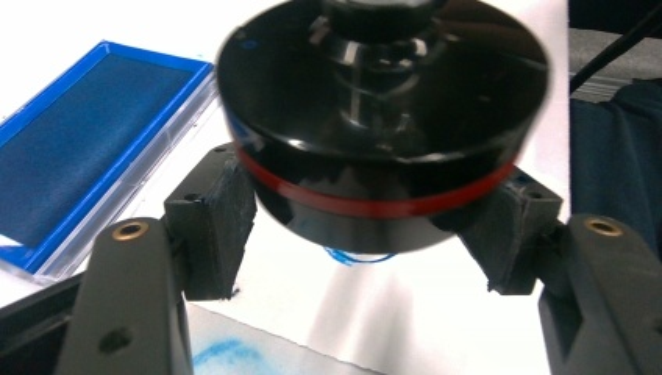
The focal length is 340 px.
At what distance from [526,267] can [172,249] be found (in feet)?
0.258

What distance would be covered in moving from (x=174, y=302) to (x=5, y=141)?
0.190 m

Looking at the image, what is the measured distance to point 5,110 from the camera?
0.694 ft

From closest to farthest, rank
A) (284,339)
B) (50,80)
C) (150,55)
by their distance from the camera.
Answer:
1. (284,339)
2. (150,55)
3. (50,80)

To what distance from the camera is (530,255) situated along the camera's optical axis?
0.077m

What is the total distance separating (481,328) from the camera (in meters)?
0.125

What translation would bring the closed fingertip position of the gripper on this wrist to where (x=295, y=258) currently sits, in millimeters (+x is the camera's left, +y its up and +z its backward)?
(20, -35, -38)

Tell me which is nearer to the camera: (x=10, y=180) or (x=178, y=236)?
(x=178, y=236)

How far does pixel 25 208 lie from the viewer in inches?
5.98

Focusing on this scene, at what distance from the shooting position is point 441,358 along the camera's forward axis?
121 mm

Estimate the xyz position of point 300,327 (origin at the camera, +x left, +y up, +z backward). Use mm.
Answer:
(12, -54, -130)

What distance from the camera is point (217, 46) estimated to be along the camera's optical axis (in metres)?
0.234

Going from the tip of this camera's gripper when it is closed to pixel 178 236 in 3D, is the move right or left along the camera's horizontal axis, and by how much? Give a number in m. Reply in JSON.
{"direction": "left", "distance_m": 0.038}

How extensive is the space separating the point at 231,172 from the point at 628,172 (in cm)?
26.7

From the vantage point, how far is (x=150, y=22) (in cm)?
25.7

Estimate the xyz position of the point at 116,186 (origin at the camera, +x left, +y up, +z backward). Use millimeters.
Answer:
(101, 1, -158)

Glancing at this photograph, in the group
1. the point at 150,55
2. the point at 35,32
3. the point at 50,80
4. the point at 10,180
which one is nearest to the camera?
the point at 10,180

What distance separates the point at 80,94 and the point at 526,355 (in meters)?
0.253

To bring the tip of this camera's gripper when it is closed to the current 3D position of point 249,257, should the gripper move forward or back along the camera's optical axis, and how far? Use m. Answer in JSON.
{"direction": "forward", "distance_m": 0.039}

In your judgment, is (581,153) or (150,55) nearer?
(150,55)

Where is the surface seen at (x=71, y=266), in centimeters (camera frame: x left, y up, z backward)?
(11.4, -3.4, -14.7)

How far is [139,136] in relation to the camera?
0.168m

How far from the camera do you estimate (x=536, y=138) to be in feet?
0.563

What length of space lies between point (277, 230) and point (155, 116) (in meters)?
0.091

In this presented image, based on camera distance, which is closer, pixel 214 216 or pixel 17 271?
pixel 214 216

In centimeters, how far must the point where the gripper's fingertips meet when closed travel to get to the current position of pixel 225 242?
4.4

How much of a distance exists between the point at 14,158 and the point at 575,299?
0.233 m
